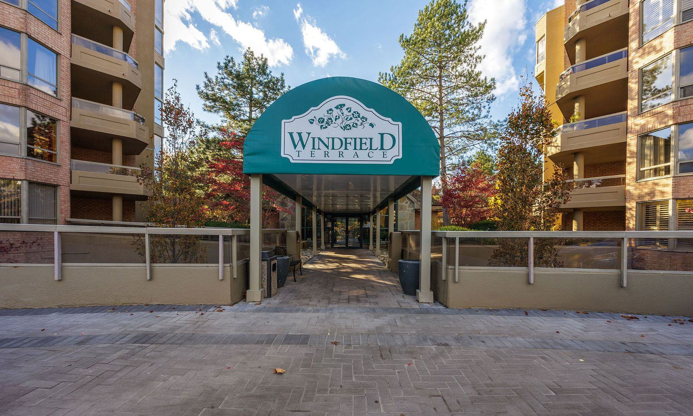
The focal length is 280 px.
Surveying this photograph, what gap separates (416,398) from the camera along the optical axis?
292 centimetres

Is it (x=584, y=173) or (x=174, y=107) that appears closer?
(x=174, y=107)

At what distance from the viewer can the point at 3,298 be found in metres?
5.72

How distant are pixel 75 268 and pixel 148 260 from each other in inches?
60.4

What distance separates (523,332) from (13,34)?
18.2 meters

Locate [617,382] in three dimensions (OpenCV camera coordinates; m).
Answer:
(3.14, 2.02, 3.23)

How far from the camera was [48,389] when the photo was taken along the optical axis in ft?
9.84

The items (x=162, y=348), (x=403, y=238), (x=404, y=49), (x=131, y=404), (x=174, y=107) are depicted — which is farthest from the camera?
(x=404, y=49)

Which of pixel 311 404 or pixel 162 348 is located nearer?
pixel 311 404

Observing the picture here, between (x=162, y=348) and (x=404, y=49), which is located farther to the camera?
(x=404, y=49)

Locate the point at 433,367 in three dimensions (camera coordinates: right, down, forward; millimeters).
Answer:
(1110, 2024, 3551)

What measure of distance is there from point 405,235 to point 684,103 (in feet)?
36.4

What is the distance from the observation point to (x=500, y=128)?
16016mm

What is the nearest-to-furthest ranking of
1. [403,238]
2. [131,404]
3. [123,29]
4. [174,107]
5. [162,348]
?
[131,404], [162,348], [174,107], [403,238], [123,29]

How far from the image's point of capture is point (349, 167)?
6.27m

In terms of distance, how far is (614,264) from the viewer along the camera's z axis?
5.83m

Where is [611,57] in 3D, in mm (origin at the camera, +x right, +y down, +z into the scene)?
(12325, -7004, 12992)

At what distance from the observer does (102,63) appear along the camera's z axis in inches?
522

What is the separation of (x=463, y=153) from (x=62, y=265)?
2011cm

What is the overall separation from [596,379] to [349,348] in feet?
9.85

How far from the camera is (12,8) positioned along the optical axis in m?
10.1

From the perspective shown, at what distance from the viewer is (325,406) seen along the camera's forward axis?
9.12ft

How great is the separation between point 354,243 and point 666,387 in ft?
63.6
